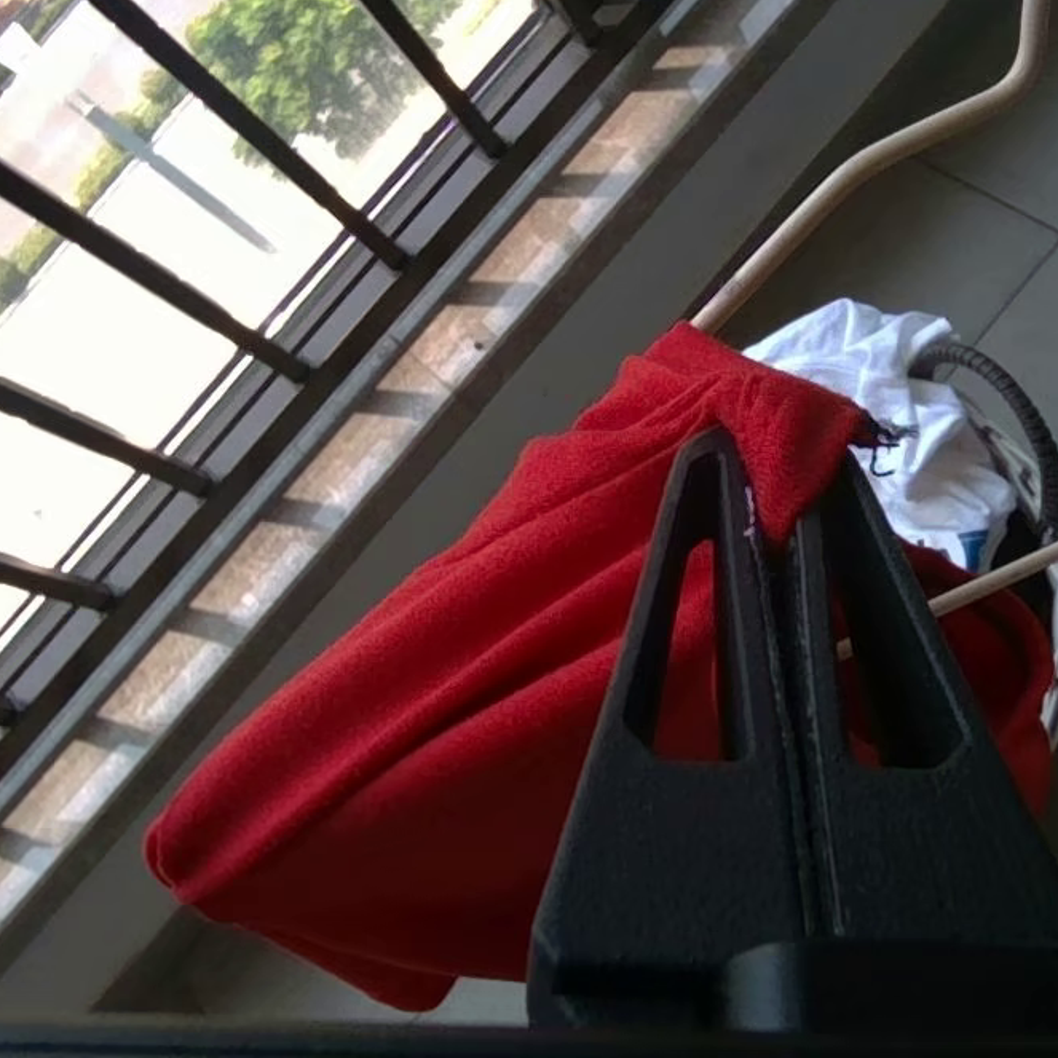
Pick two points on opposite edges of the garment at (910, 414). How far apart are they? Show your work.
Physical size ≈ 19.3 cm
Endpoints: (822, 308), (1004, 526)
Size in pixels = sqrt((1004 - 822)^2 + (526 - 308)^2) = 284 px
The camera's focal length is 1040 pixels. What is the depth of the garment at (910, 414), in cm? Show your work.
Depth = focal length * physical size / size in pixels = 1040 * 19.3 / 284 = 70.7 cm
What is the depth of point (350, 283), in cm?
93.1
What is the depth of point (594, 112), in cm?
95.7
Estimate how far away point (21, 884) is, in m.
0.911
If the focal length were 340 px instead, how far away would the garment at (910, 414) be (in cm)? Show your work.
Depth = focal length * physical size / size in pixels = 340 * 19.3 / 284 = 23.1 cm
